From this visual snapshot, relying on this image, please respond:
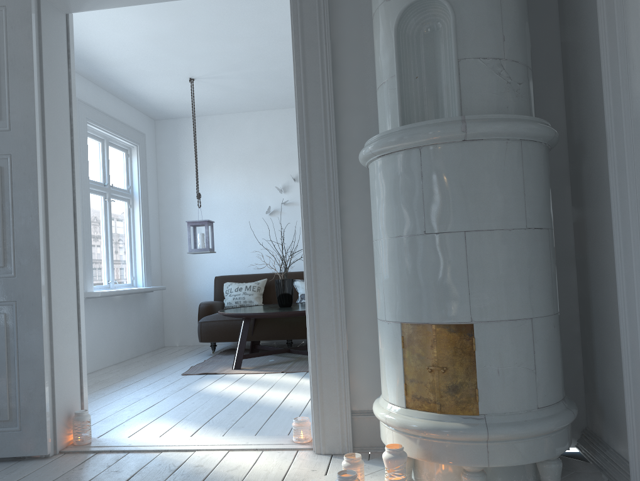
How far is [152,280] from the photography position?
6621mm

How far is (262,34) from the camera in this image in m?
4.67

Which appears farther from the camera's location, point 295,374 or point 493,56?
point 295,374

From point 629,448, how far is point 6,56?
10.4 ft

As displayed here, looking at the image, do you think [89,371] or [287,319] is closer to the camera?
[89,371]

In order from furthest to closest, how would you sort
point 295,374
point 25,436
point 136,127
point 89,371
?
point 136,127 > point 89,371 > point 295,374 > point 25,436

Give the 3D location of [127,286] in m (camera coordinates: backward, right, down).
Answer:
(-6.12, -2.11, 0.51)

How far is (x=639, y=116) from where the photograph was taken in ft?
5.48

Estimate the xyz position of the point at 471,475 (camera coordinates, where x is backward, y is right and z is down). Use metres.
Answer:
(-1.90, 0.52, 0.81)

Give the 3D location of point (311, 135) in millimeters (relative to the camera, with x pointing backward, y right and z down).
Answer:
(-2607, -39, -487)

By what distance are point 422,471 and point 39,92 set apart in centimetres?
253

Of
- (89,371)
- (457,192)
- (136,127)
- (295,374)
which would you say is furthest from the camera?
(136,127)

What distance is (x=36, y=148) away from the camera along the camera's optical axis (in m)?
2.75

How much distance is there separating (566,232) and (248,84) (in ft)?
13.7

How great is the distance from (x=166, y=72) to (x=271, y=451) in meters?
4.02

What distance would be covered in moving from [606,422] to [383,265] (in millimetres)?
1094

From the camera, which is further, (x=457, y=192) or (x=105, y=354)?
(x=105, y=354)

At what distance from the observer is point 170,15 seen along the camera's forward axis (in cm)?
424

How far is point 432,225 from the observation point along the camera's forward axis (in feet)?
6.46

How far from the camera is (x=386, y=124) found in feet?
7.24

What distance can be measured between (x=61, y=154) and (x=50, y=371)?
1.12 metres

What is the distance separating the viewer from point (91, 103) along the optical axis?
217 inches

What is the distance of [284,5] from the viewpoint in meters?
4.18
